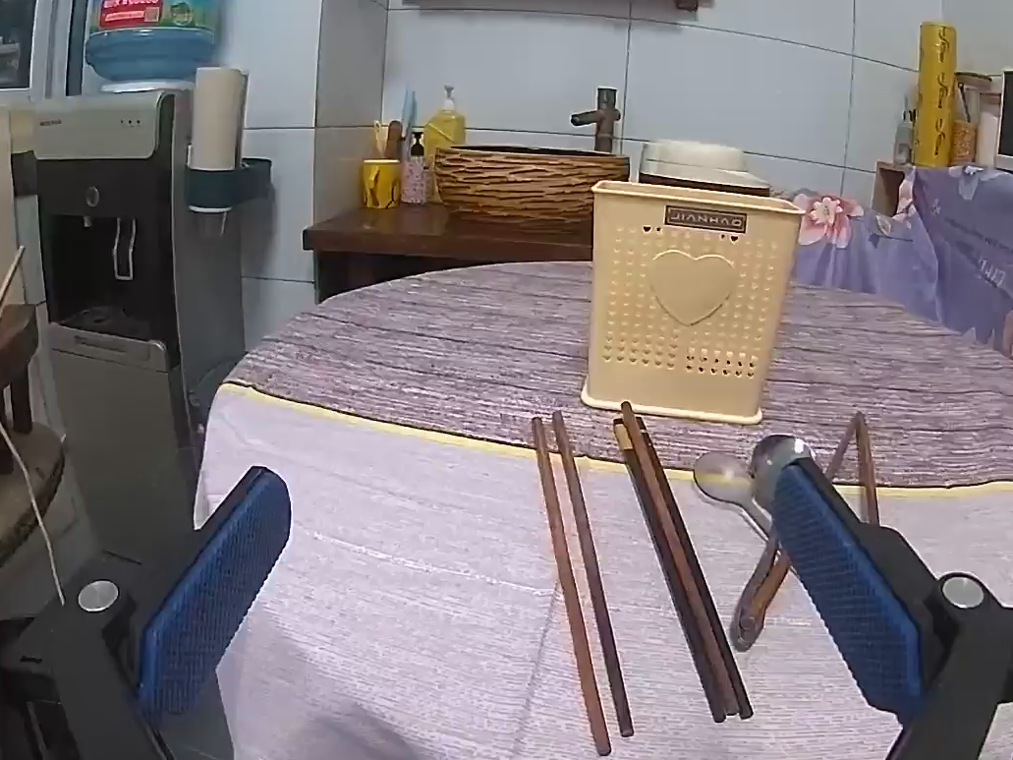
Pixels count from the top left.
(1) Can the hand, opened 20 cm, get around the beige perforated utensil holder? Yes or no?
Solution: Yes.
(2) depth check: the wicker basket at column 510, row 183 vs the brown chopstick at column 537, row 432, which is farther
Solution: The wicker basket, it's more distant.
